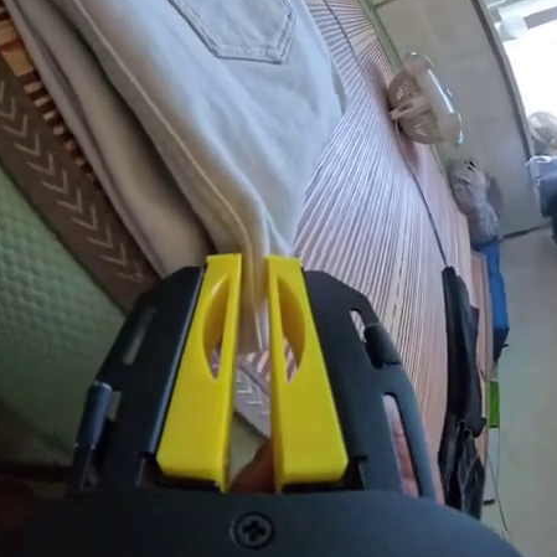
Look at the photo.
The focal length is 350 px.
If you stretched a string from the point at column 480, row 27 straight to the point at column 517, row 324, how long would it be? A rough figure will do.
183 centimeters
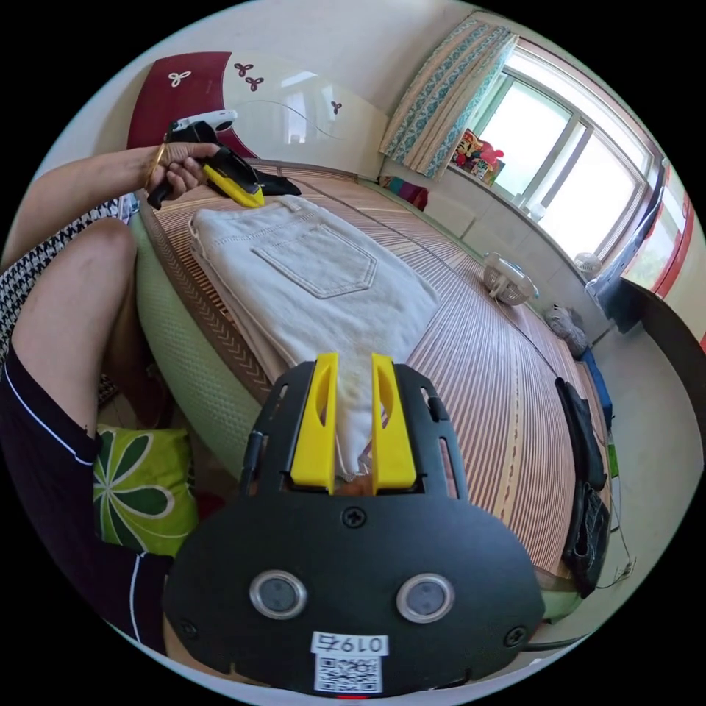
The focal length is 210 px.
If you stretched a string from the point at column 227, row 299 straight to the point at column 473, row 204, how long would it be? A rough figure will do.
231 centimeters
